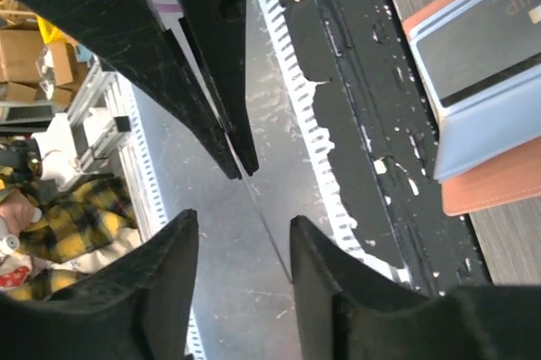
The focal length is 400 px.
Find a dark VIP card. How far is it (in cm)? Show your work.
Pixel: (516, 29)
Opposite edges: (477, 4), (513, 75)
Size in pixels = √((513 - 477)² + (75 - 4)²) = 80 px
Physical size ≈ 5.2 cm
Distance from the camera = focal length × physical size / size in pixels = 400 × 5.2 / 80 = 26.0 cm
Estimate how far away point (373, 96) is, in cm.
34.2
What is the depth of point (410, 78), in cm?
31.4
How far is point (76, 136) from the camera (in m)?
0.891
